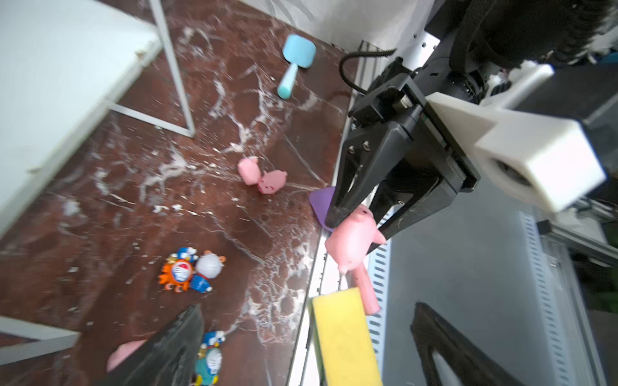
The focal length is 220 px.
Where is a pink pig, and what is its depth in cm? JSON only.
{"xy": [271, 182], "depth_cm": 35.0}
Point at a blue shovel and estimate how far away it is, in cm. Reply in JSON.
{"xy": [299, 49], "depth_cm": 51.9}
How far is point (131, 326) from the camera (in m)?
0.257
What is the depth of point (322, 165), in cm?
42.2
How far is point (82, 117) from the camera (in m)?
0.175
